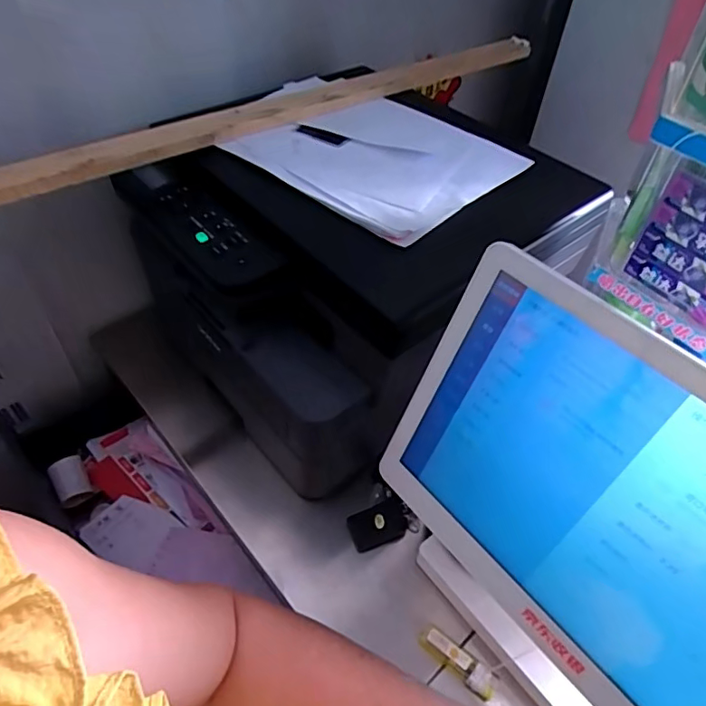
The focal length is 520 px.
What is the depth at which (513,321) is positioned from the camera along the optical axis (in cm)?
34.0

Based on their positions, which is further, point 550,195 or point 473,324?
point 550,195

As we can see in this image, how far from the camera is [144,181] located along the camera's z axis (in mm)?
521

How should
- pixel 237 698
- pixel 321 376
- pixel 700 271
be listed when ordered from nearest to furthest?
pixel 237 698 → pixel 700 271 → pixel 321 376

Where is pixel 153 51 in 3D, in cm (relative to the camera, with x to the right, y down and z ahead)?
(-25.0, -37.8, 64.7)

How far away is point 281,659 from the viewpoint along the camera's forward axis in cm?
30.8

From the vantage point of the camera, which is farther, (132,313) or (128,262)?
(132,313)

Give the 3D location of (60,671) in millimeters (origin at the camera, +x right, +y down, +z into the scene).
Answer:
(-88, 95, 154)

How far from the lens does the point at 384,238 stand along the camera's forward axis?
0.437 metres

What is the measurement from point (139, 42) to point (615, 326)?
2.181ft

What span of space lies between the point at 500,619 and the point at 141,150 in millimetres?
532

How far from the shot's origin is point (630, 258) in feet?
1.281

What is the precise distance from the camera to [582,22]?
2.330ft

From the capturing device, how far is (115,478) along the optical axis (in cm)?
69.8

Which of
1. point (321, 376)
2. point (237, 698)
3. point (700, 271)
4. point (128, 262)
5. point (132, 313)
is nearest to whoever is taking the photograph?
point (237, 698)

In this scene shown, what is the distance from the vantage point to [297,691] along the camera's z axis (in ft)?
0.979

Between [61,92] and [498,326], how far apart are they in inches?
35.72

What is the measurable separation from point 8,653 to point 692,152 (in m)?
0.416

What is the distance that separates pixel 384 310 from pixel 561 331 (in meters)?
0.131

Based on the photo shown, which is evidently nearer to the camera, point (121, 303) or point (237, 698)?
point (237, 698)

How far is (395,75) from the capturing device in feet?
1.873

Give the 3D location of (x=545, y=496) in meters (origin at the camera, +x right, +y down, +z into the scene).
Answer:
(0.131, 0.098, 0.351)

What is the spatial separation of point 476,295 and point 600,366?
90 millimetres
